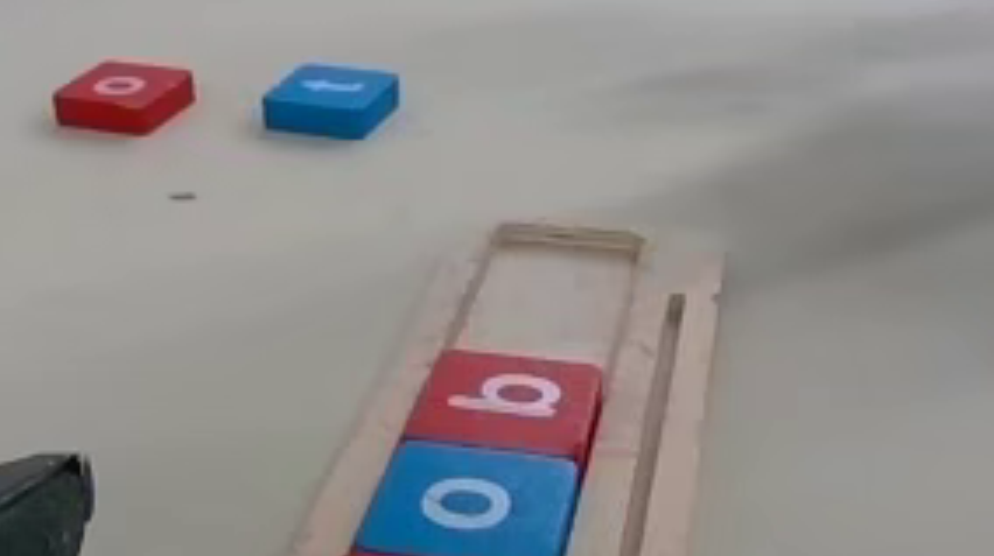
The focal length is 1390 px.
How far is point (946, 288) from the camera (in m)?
0.336
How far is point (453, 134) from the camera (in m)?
0.417
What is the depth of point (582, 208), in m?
0.375
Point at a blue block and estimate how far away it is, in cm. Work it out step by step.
Position in the image: (488, 508)
Edge pixels: (380, 490), (570, 523)
Apparent span = √((570 − 380)² + (523 − 490)²) = 193 px
Physical span ≈ 3.3 cm
Depth = focal length × physical span / apparent span = 1390 × 3.3 / 193 = 23.8 cm
